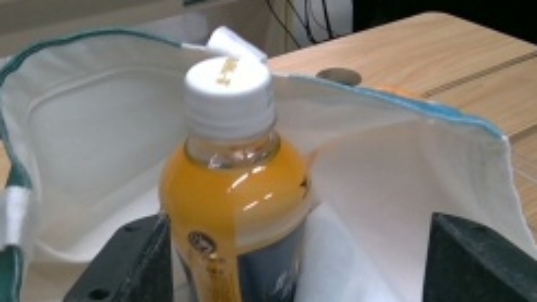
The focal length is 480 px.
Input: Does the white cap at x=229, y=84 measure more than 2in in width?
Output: no
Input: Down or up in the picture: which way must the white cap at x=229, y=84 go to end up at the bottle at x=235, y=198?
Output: down
